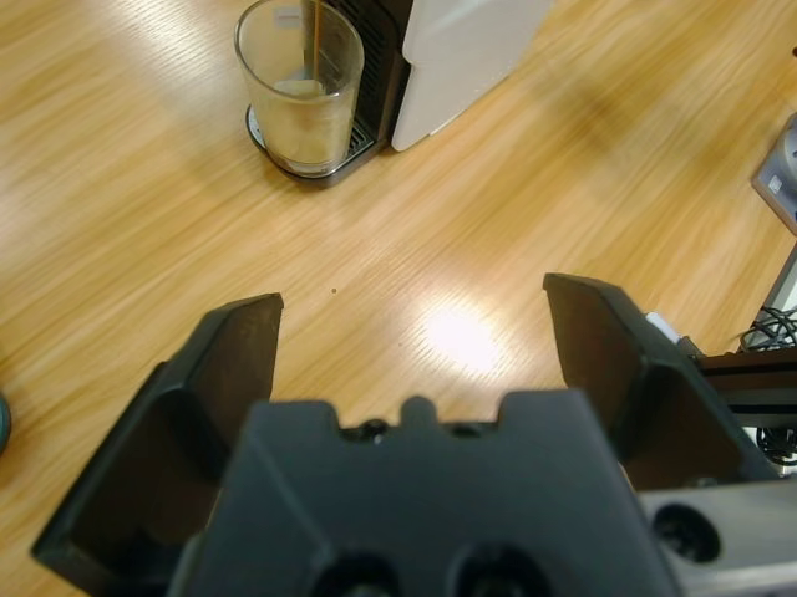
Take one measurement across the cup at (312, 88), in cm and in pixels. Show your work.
Physical span ≈ 6.4 cm
Opposite edges: (248, 88), (358, 88)
Apparent span = 358 − 248 = 110 px
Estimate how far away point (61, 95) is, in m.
0.28
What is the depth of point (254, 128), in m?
0.28
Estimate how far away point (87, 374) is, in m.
0.25
